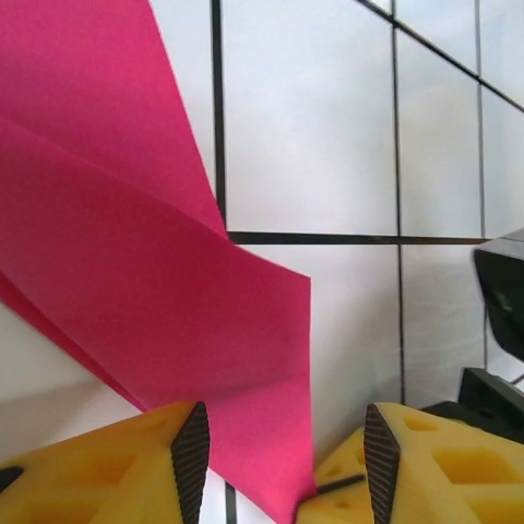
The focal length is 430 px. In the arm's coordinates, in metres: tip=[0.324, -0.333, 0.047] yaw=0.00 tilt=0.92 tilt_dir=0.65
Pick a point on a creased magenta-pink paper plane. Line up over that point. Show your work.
Creased magenta-pink paper plane: at (75, 204)
Where the gripper would land: (193, 393)
Gap right in the picture ≈ -0.032 m
Gap up in the picture ≈ 0.048 m
Picture right, in the arm's axes = (cos(yaw), sin(yaw)) = (cos(0.00), sin(0.00)) = (1.000, 0.000)
Picture up, in the arm's axes = (-sin(yaw), cos(yaw)) = (0.000, 1.000)
Move = gap right × picture right + gap up × picture up = -0.032 × (1.000, 0.000) + 0.048 × (0.000, 1.000) = (-0.032, 0.048) m
Target = tip + move = (0.324, -0.333) + (-0.032, 0.048) = (0.292, -0.285) m
Length of the move = √((-0.032)² + 0.048²) = 0.058 m
Lined up already (within 0.02 m)? 0.058 ≥ 0.02, so no
